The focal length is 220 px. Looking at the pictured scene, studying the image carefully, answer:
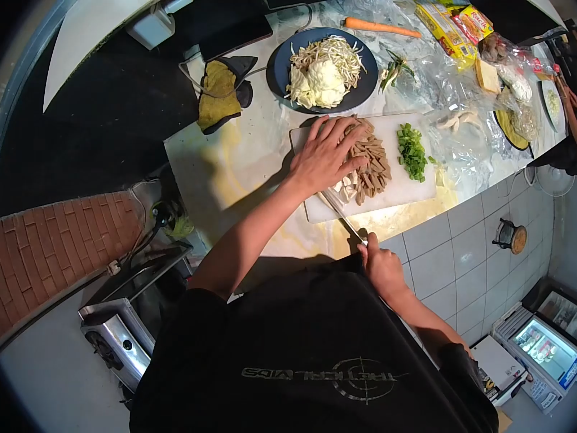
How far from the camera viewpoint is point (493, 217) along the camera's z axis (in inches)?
49.08

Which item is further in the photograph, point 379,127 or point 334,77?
point 379,127

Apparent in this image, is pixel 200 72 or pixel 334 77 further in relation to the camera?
pixel 200 72

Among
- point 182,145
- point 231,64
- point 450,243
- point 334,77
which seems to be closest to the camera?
point 334,77

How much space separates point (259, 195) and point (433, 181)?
37.7 centimetres

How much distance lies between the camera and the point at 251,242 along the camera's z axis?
34.0cm

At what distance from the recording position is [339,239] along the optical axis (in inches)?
17.89

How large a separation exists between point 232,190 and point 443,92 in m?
0.517

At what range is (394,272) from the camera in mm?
376

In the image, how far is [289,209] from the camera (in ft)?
1.215

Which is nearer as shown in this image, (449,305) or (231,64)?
(231,64)

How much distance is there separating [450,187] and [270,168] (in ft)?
1.366

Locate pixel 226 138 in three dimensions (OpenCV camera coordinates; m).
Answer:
(-0.129, -0.159, 0.424)

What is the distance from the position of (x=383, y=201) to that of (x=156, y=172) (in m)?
1.290

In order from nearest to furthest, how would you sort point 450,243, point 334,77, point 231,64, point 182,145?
point 334,77
point 231,64
point 182,145
point 450,243

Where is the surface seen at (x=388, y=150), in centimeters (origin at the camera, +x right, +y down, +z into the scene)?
(20.0, -13.4, 40.1)

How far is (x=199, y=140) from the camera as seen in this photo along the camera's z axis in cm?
42.4

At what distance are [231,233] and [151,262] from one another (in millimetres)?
1360

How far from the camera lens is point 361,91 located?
36.3 centimetres

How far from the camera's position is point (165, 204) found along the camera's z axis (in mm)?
975

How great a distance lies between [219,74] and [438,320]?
65.5 centimetres

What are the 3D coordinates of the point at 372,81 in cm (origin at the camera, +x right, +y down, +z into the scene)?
(15.6, -26.0, 34.7)

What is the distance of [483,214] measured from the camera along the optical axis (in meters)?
1.256
